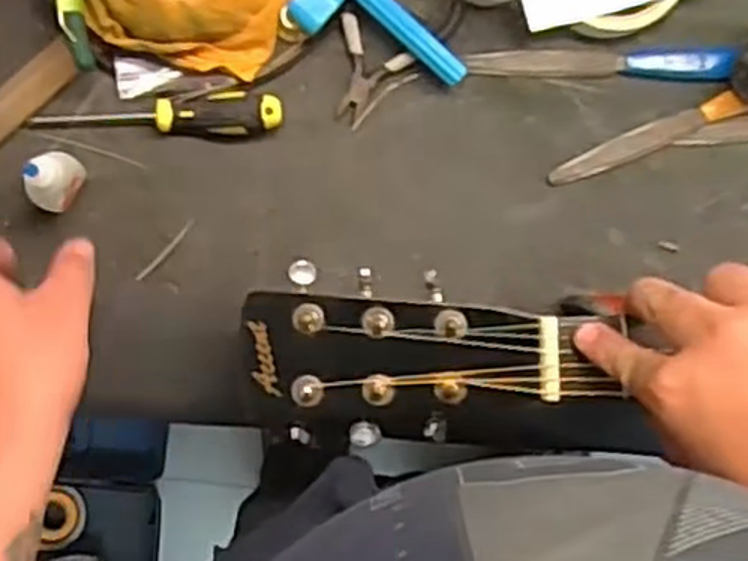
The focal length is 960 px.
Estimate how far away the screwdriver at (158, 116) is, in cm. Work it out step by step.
Edges: (32, 118), (284, 118)
Real size across the line of sight ≈ 15.1 cm
Apparent size = 284 − 32 = 252 px
Distance = focal length × real size / apparent size = 960 × 15.1 / 252 = 57.5 cm
